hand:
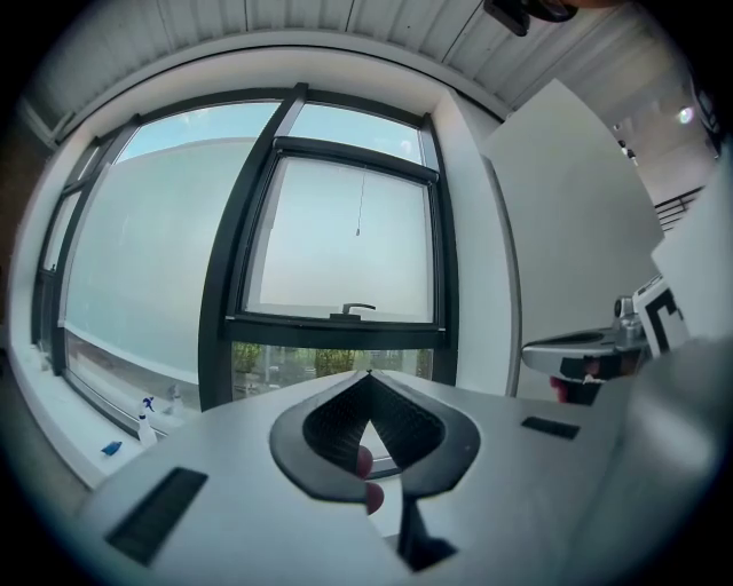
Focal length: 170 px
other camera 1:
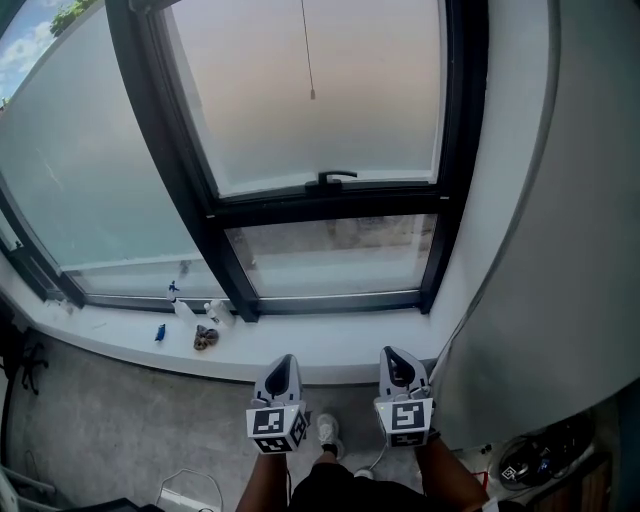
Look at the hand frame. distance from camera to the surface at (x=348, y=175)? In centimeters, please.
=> 76.3
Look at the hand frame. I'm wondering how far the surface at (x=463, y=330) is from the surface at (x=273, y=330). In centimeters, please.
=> 73.0
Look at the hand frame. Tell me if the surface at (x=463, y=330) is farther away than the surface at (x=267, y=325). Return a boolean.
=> true
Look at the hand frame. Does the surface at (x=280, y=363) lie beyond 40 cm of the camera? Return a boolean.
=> true
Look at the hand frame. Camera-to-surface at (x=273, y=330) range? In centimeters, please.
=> 53.4
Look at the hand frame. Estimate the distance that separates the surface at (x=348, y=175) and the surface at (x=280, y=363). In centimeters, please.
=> 90.2
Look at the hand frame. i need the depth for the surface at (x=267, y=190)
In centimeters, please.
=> 60.0
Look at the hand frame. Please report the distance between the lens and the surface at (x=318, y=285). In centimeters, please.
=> 65.6
